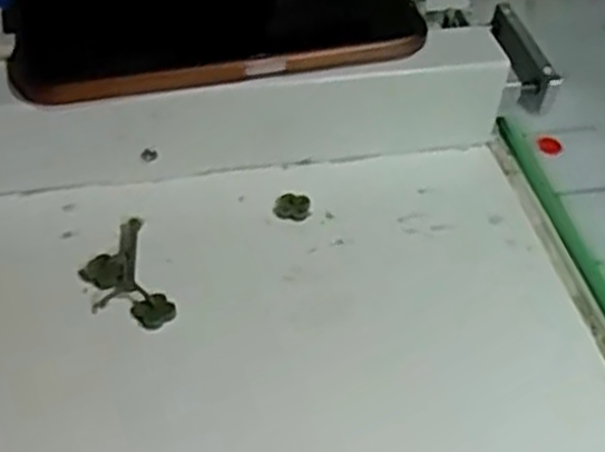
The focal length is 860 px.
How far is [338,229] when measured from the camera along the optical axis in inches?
13.75

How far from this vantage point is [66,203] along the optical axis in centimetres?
34.8

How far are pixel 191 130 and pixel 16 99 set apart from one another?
6.8 cm

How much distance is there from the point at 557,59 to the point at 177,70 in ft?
0.654

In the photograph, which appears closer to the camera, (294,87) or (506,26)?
(294,87)

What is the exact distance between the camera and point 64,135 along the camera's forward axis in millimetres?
330

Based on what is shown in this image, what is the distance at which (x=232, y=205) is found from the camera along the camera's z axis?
1.151 ft

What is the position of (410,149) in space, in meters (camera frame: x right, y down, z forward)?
(0.047, -0.033, 0.378)

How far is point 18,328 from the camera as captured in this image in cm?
30.6

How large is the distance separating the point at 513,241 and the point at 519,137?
5.7 centimetres

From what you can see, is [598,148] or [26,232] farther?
[598,148]

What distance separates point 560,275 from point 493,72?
8.8 cm

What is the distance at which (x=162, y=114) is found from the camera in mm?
335

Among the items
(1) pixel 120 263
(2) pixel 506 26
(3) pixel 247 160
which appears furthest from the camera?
(2) pixel 506 26

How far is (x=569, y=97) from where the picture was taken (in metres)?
0.396

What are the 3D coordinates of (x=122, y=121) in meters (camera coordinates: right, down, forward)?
(-0.070, -0.040, 0.333)

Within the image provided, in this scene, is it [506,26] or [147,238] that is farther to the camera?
[506,26]

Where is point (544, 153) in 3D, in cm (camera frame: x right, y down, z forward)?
(10.5, -3.2, 37.4)

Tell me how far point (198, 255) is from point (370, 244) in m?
0.068

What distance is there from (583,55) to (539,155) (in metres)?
0.084

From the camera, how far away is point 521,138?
1.249 feet

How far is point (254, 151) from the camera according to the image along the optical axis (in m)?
0.360

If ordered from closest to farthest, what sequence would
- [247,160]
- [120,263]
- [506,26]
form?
1. [120,263]
2. [247,160]
3. [506,26]
